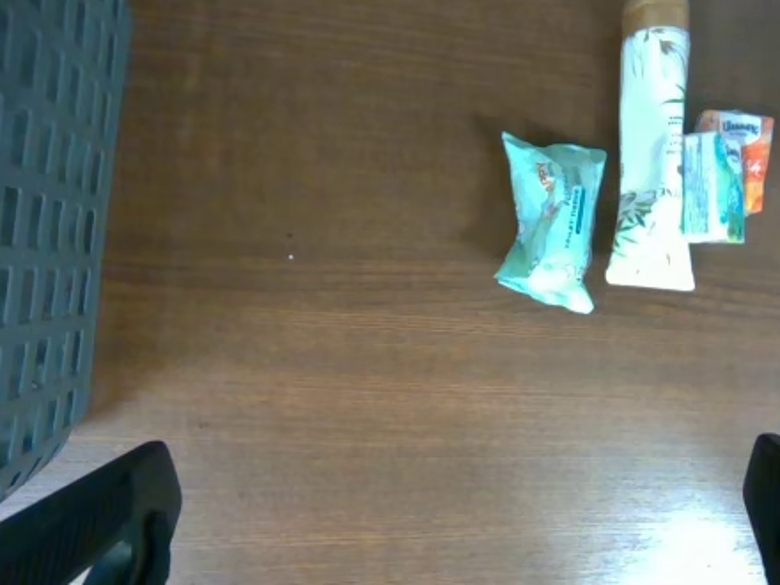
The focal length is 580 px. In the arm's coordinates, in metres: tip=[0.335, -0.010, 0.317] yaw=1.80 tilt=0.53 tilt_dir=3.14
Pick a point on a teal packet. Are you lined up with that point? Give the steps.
Teal packet: pixel (557, 171)
Spot straight below the gripper: (404, 338)
Offset right in the image ≈ 0.100 m
Offset up in the image ≈ 0.115 m
Image right, in the arm's axes = (cos(yaw), sin(yaw)) = (cos(1.80), sin(1.80)) = (-0.227, 0.974)
Image up, in the arm's axes = (-sin(yaw), cos(yaw)) = (-0.974, -0.227)
Move = offset right · image right + offset up · image up = 0.100 · (-0.227, 0.974) + 0.115 · (-0.974, -0.227) = (-0.135, 0.071) m
Goal = tip + move = (0.335, -0.010) + (-0.135, 0.071) = (0.200, 0.061) m
Distance to move = √((-0.135)² + 0.071²) = 0.153 m
Lined up (within 0.02 m)? 0.153 ≥ 0.02, so no
